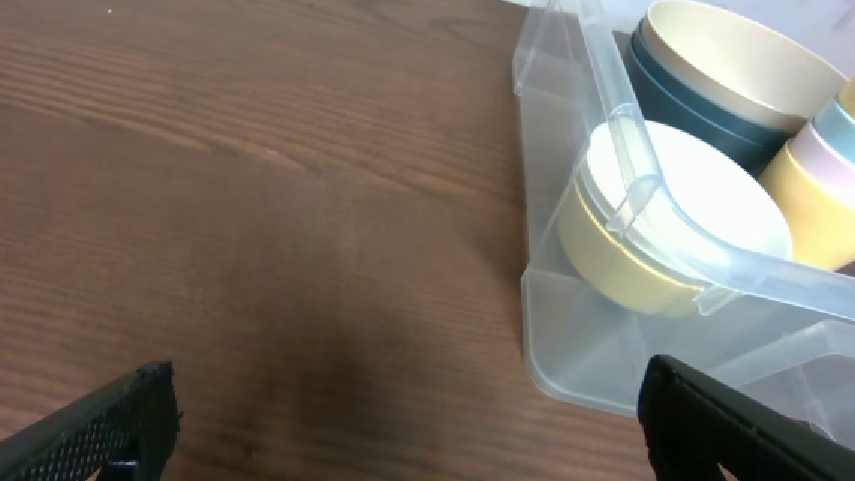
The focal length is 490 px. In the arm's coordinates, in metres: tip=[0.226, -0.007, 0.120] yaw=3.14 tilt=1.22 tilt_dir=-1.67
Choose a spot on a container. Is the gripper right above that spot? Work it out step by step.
Container: pixel (776, 331)
Where the gripper would land: below the picture
Gap right in the picture ≈ 0.148 m
Gap up in the picture ≈ 0.047 m
Picture right, in the arm's axes = (cos(yaw), sin(yaw)) = (cos(3.14), sin(3.14)) = (-1.000, 0.002)
Picture up, in the arm's axes = (-sin(yaw), cos(yaw)) = (-0.002, -1.000)
Move = gap right × picture right + gap up × picture up = 0.148 × (-1.000, 0.002) + 0.047 × (-0.002, -1.000) = (-0.148, -0.047) m
New position = tip + move = (0.226, -0.007) + (-0.148, -0.047) = (0.078, -0.054) m
Length of the move = √((-0.148)² + (-0.047)²) = 0.155 m
Lined up (within 0.02 m)? 0.155 ≥ 0.02, so no
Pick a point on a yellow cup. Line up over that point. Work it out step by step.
Yellow cup: pixel (833, 231)
Where the gripper would land: below the picture
Gap right in the picture ≈ 0.269 m
Gap up in the picture ≈ 0.140 m
Picture right, in the arm's axes = (cos(yaw), sin(yaw)) = (cos(3.14), sin(3.14)) = (-1.000, 0.002)
Picture up, in the arm's axes = (-sin(yaw), cos(yaw)) = (-0.002, -1.000)
Move = gap right × picture right + gap up × picture up = 0.269 × (-1.000, 0.002) + 0.140 × (-0.002, -1.000) = (-0.269, -0.139) m
New position = tip + move = (0.226, -0.007) + (-0.269, -0.139) = (-0.043, -0.146) m
Length of the move = √((-0.269)² + (-0.139)²) = 0.303 m
Lined up before moving (within 0.02 m)? 0.303 ≥ 0.02, so no
